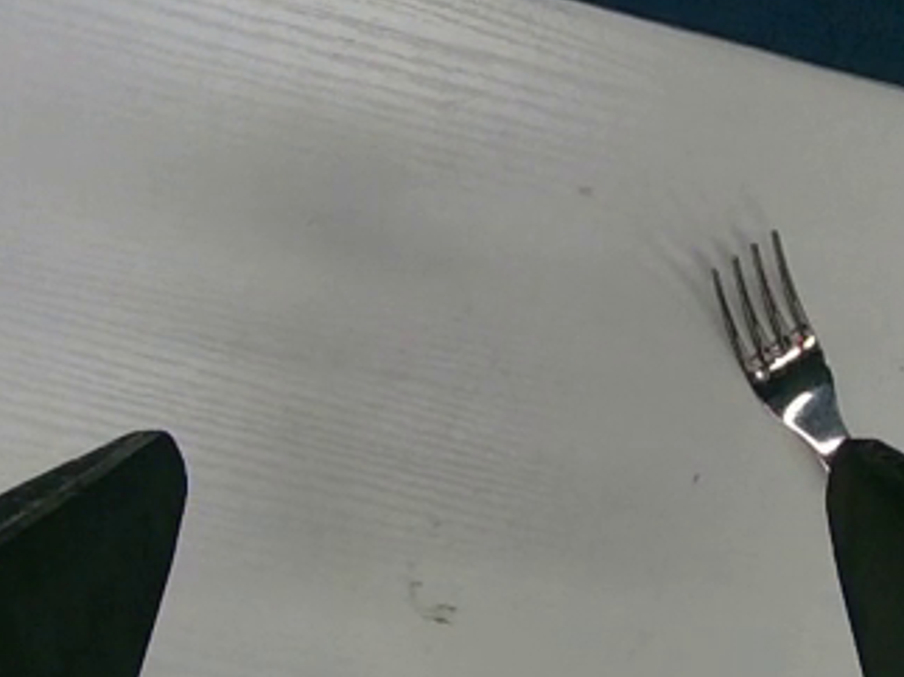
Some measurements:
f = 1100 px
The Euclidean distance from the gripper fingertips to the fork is 187 millimeters.
